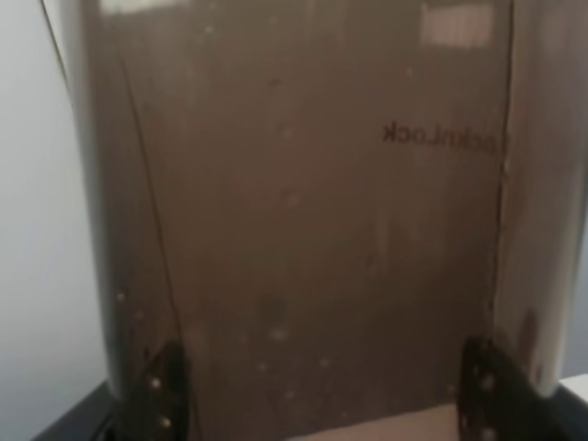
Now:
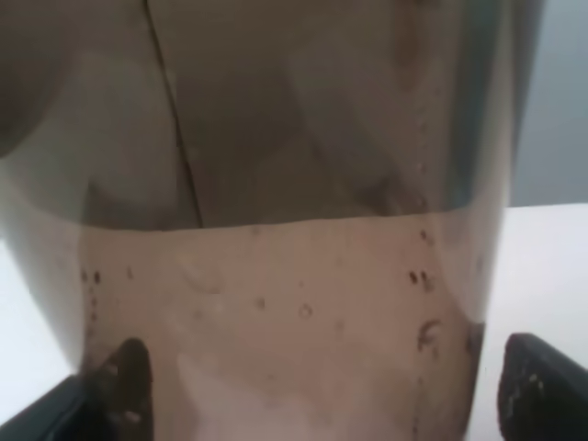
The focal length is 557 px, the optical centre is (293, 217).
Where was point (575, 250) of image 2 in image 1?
out of view
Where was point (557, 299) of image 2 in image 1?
out of view
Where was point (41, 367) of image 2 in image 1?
out of view
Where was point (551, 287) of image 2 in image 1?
out of view
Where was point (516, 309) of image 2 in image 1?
out of view
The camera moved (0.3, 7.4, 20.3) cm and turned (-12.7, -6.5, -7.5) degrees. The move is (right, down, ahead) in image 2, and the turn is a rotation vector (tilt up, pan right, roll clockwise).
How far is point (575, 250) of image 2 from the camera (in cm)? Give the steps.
Match in image 1: out of view, so can't triangulate
Depth ≈ 23.4 cm
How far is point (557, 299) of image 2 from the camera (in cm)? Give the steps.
Match in image 1: out of view, so can't triangulate
Depth ≈ 21.1 cm
